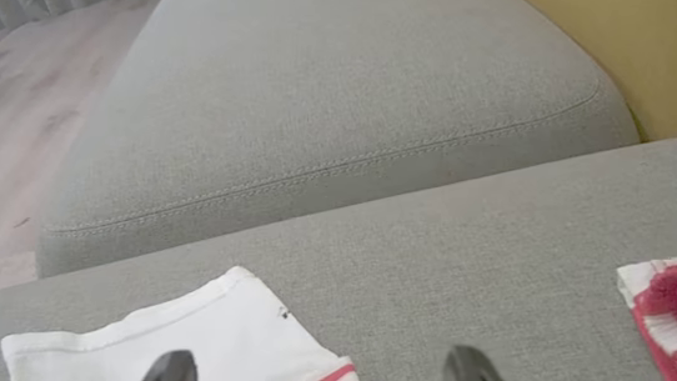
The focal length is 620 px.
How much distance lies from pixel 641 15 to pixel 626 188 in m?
0.27

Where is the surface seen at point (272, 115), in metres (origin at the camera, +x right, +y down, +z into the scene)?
(-0.059, -0.065, 0.576)

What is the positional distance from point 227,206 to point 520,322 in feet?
1.05

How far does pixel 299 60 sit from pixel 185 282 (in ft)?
1.22

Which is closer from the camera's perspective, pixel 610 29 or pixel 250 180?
pixel 250 180

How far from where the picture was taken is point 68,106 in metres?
2.04

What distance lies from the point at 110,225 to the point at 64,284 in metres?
0.16

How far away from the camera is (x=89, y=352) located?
27.9cm

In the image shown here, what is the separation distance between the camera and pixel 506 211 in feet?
1.11

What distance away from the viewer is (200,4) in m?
1.02

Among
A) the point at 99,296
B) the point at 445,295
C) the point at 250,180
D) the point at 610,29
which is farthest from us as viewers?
the point at 610,29

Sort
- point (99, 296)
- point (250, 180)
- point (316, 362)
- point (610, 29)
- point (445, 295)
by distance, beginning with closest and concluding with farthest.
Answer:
point (316, 362) → point (445, 295) → point (99, 296) → point (250, 180) → point (610, 29)

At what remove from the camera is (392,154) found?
51.8 centimetres

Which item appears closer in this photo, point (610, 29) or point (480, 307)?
point (480, 307)

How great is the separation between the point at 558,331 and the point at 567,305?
0.02 metres

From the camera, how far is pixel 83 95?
209.9 centimetres

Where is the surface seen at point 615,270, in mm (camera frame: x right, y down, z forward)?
(121, 35, 273)

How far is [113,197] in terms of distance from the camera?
0.54 metres

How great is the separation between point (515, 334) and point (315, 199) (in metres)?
0.29

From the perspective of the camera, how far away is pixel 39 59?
8.905 ft

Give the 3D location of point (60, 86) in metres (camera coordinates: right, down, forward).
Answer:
(-0.985, -0.363, 2.251)

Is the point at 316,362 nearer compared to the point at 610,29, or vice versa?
the point at 316,362

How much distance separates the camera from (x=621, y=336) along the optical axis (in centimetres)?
23.6
